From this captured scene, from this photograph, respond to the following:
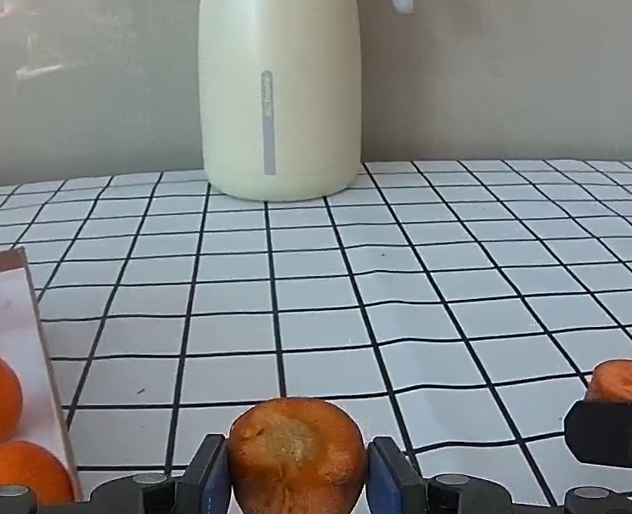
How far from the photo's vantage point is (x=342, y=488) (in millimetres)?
135

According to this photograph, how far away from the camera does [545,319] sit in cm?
33.0

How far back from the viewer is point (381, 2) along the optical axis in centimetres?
56.8

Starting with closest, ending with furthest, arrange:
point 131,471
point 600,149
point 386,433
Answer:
point 131,471, point 386,433, point 600,149

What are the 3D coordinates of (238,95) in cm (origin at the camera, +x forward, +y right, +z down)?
(46.5, -5.8, -12.1)

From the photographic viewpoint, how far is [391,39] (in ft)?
1.92

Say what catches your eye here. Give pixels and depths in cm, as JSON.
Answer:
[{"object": "stubby carrot chunk", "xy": [297, 465], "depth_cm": 13.5}, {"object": "checked tabletop", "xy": [471, 290], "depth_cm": 36.4}]

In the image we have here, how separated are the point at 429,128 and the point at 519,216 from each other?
0.18 m

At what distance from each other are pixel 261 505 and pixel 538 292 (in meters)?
0.27

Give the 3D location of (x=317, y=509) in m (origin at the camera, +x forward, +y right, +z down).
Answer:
(0.134, 0.000, 0.056)

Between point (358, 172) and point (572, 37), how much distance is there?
0.28 meters

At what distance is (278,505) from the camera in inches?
5.30

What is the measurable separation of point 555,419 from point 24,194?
0.48 meters

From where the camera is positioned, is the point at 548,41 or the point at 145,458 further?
the point at 548,41

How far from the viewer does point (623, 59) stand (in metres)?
0.61

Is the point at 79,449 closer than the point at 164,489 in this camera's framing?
No

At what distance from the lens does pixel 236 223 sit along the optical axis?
46.2 cm

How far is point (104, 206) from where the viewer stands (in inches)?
19.60
